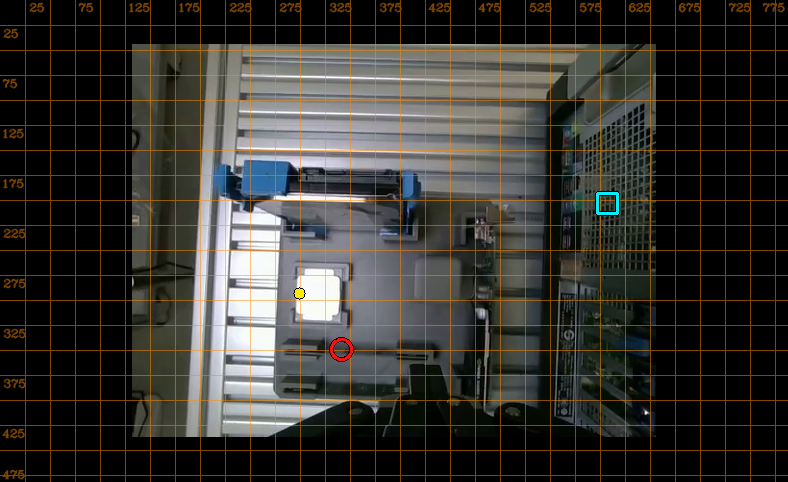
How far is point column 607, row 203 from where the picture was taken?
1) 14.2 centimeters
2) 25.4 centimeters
2
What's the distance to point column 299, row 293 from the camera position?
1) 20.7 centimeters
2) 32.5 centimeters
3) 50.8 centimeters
2
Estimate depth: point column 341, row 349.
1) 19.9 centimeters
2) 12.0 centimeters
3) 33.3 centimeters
3
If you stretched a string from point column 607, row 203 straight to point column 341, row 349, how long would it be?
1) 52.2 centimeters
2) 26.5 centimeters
2
